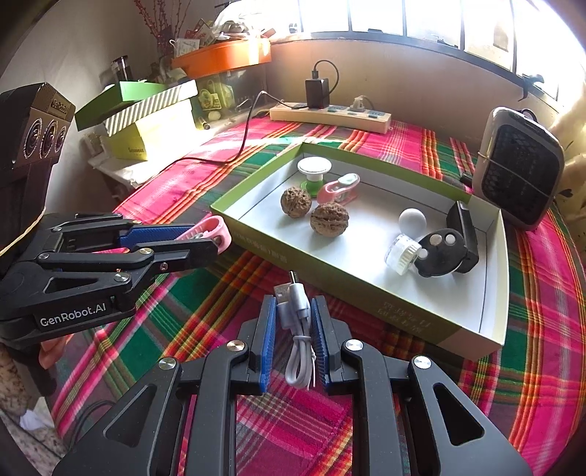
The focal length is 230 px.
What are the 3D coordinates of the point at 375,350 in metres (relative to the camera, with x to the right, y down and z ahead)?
(0.032, 0.039, 0.074)

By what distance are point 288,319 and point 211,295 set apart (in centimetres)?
8.2

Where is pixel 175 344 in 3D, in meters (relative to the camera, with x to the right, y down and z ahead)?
(-0.085, 0.073, 0.140)

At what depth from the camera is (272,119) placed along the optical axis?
448 mm

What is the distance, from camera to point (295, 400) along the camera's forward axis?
0.112 m

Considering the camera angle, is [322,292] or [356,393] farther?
[322,292]

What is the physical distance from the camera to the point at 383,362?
6.7 centimetres

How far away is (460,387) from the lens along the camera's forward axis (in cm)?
9.5

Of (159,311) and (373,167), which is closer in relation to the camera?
(159,311)

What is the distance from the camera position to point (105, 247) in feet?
0.384

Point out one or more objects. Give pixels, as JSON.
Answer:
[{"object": "coiled white USB cable", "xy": [299, 330]}]

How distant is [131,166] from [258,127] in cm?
30.4

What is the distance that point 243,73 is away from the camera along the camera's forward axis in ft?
1.493

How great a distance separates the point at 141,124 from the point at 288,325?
46.9cm

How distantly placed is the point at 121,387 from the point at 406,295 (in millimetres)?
233

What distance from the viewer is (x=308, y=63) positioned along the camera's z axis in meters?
0.460

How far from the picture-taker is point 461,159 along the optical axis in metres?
0.294

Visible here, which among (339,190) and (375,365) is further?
(339,190)
